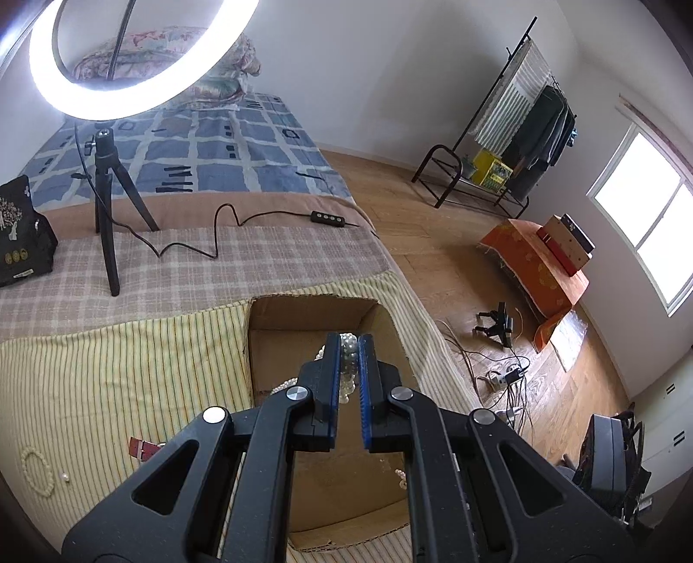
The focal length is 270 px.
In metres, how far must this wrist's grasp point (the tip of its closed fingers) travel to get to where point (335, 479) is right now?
0.199

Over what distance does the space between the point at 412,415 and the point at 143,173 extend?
2.100 ft

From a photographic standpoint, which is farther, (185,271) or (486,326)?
(486,326)

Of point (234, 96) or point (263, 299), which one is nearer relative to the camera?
point (263, 299)

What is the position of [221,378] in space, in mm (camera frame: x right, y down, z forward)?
(-137, 114, 251)

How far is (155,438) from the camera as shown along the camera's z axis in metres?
0.173

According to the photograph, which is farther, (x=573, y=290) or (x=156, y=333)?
(x=573, y=290)

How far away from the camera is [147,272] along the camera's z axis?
0.948ft

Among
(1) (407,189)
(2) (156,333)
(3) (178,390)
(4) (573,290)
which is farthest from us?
(1) (407,189)

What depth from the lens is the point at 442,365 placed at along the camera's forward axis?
15.11 inches

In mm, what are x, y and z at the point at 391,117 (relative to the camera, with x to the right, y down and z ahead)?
(302, -1076, 1600)

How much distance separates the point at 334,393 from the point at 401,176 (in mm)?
1972

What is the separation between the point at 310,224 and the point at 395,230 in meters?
0.845

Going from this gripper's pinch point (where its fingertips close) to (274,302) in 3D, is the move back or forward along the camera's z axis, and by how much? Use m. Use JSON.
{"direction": "forward", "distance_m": 0.152}

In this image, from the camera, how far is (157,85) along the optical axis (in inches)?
6.08

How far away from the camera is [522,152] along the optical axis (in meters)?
1.616

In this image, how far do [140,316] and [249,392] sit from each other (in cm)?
16.2

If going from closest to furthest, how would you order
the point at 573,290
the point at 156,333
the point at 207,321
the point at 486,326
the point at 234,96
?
the point at 156,333 < the point at 207,321 < the point at 234,96 < the point at 486,326 < the point at 573,290

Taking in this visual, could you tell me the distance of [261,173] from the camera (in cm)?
58.0

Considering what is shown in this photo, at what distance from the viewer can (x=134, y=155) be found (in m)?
0.447

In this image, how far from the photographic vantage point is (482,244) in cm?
151.7

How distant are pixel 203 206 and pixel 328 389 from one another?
441 mm

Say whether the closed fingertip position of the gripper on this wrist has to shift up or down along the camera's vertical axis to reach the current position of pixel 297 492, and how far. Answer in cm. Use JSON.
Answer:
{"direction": "down", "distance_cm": 17.9}

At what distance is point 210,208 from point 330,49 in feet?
4.318

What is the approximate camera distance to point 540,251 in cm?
128.0

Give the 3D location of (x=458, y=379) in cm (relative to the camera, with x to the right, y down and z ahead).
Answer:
(17.8, 17.0, 37.8)

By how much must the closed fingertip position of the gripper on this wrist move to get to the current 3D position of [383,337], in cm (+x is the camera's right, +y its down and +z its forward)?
(4.6, 4.5, 19.4)
